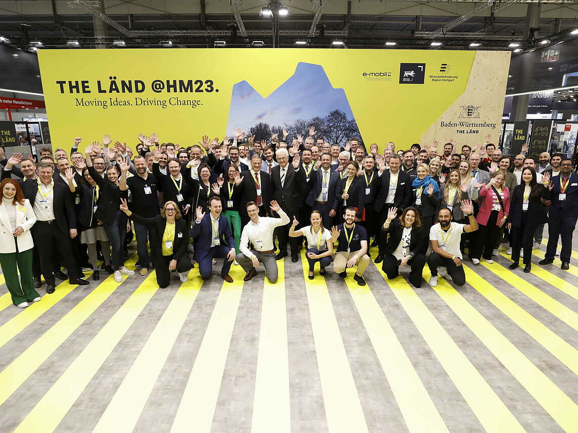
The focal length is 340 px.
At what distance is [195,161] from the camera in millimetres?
5994

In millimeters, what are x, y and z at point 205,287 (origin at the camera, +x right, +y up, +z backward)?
(-1285, -1096, -5209)

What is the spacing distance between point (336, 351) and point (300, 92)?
7980 millimetres

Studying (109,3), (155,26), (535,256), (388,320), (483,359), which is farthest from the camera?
(155,26)

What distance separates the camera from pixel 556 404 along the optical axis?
3.01m

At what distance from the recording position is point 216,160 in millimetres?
6966

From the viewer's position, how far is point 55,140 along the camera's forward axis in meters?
9.70

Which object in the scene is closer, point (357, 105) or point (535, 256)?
point (535, 256)

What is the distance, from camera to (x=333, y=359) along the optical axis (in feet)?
11.7

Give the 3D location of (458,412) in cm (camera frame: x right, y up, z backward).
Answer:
(144, -166, -291)

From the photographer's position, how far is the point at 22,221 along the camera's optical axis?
14.1 ft

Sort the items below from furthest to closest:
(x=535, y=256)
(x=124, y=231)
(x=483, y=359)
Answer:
(x=535, y=256)
(x=124, y=231)
(x=483, y=359)

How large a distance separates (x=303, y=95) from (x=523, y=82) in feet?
46.1

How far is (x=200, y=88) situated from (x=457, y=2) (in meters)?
12.0

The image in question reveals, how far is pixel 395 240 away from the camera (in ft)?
17.4

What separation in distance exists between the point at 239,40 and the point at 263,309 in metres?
16.2

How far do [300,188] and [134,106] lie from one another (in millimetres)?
6352

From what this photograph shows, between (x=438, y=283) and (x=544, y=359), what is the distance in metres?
1.88

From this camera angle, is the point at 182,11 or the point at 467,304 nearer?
the point at 467,304

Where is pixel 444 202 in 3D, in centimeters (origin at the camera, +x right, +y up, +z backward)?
(266, 24, -586)

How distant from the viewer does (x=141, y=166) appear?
5.24 metres

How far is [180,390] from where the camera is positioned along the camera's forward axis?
3129 mm

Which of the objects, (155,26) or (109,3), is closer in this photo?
(109,3)
